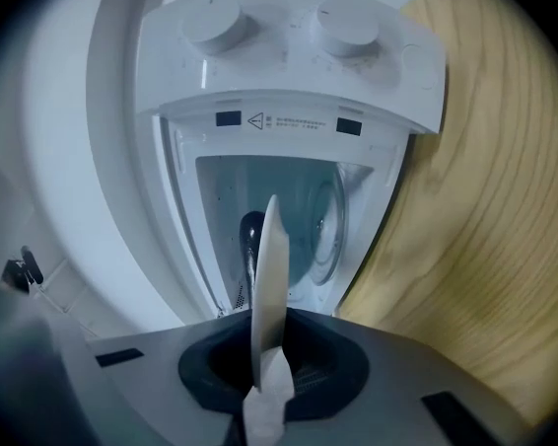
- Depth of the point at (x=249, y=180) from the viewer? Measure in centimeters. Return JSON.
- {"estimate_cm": 36.7}
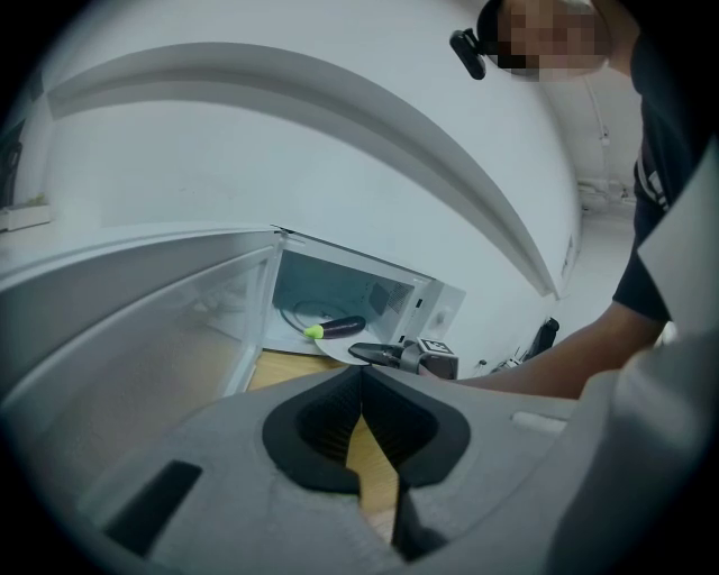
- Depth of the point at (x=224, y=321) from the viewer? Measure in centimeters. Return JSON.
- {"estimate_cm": 14.8}
